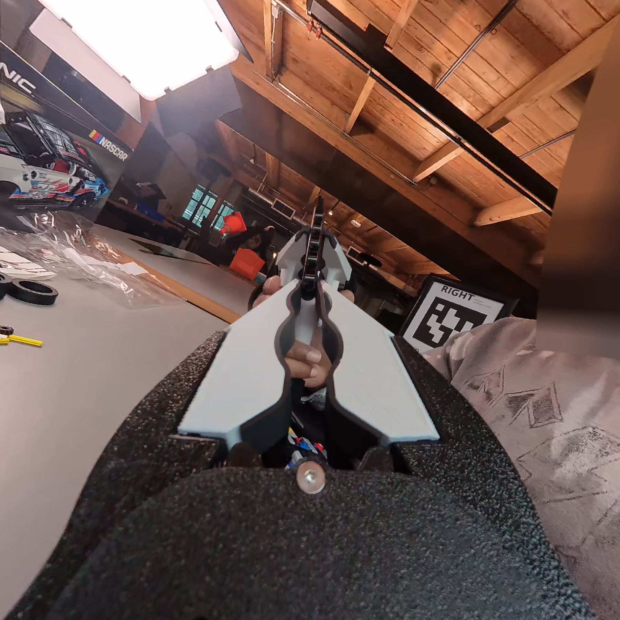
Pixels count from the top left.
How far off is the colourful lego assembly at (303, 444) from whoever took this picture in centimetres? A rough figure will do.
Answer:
approx. 24 cm
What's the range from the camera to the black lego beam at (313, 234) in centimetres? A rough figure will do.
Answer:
approx. 16 cm
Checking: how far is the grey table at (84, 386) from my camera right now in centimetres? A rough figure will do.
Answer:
approx. 24 cm
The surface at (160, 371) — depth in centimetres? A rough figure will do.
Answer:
approx. 33 cm
